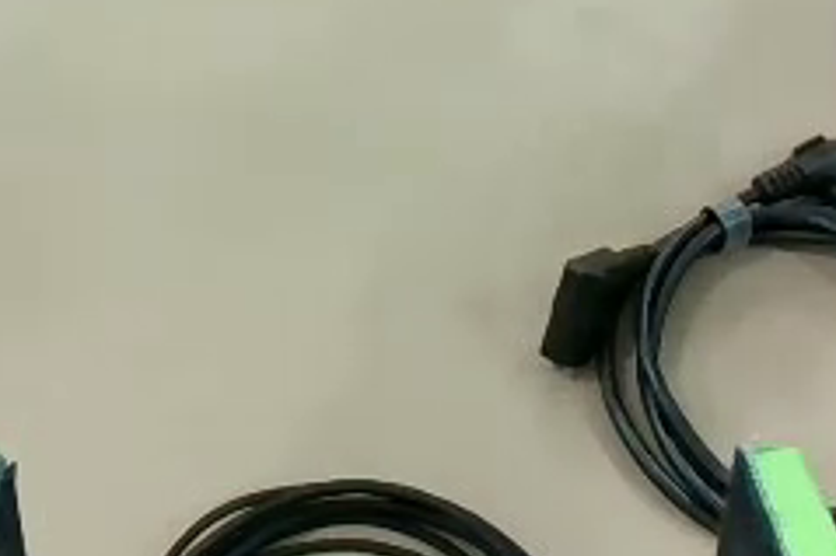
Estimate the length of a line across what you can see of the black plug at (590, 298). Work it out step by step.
Actual size ≈ 4.7 cm
Edges: (557, 361), (616, 250)
Size in pixels = √((616 - 557)² + (361 - 250)²) = 126 px
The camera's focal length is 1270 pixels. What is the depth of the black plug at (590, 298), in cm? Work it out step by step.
Distance from the camera = focal length · actual size / size in pixels = 1270 · 4.7 / 126 = 47.4 cm
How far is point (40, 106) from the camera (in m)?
0.573
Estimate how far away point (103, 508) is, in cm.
45.0
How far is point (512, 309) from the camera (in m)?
0.485
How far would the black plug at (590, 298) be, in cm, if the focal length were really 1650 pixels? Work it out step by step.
Distance from the camera = focal length · actual size / size in pixels = 1650 · 4.7 / 126 = 61.5 cm
